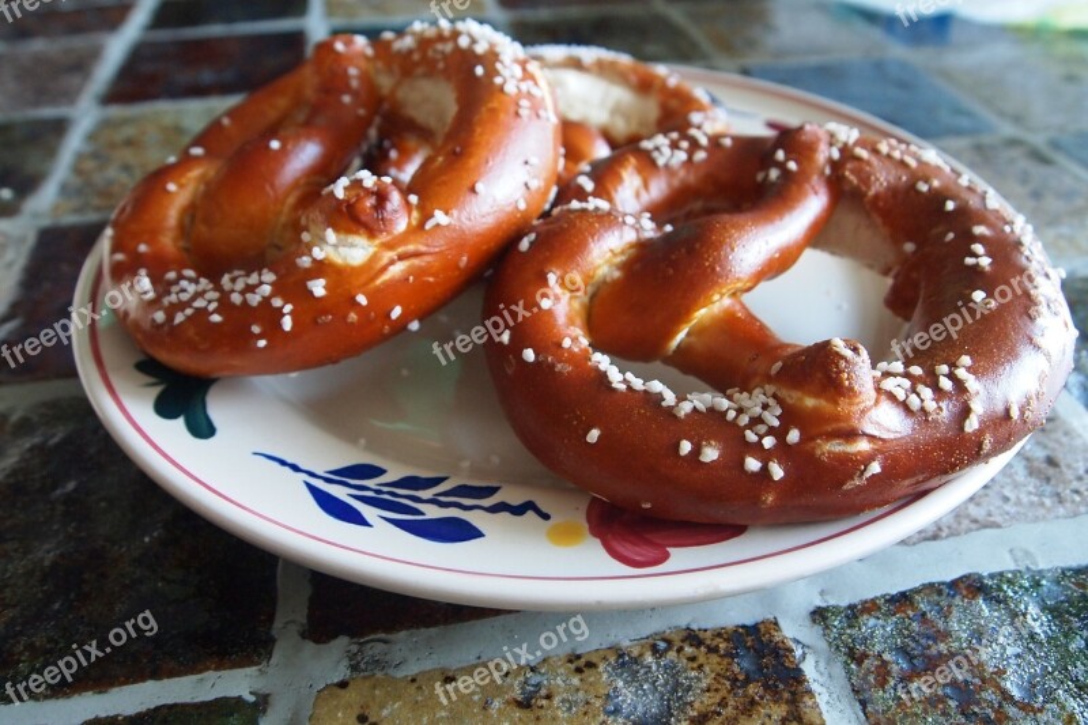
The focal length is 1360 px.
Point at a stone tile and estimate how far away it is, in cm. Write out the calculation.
Position in the image: (600, 686)
Opposite edges: (314, 706), (800, 673)
Size in the image = √((800 - 314)² + (706 - 673)²) = 487 px
Actual size ≈ 10.5 cm
Distance = focal length · actual size / size in the image = 1360 · 10.5 / 487 = 29.3 cm
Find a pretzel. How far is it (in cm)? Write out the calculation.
Position in the image: (758, 378)
Opposite edges: (488, 346), (1068, 317)
Size in the image = √((1068 - 488)² + (346 - 317)²) = 581 px
Actual size ≈ 13.8 cm
Distance = focal length · actual size / size in the image = 1360 · 13.8 / 581 = 32.3 cm
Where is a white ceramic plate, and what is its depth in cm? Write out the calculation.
Position in the image: (463, 464)
Opposite edges: (143, 464), (1007, 457)
Size in the image = √((1007 - 143)² + (464 - 457)²) = 864 px
Actual size ≈ 20.2 cm
Distance = focal length · actual size / size in the image = 1360 · 20.2 / 864 = 31.8 cm
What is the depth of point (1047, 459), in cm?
35.1
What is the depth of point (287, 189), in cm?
37.3
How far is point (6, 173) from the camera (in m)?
0.503
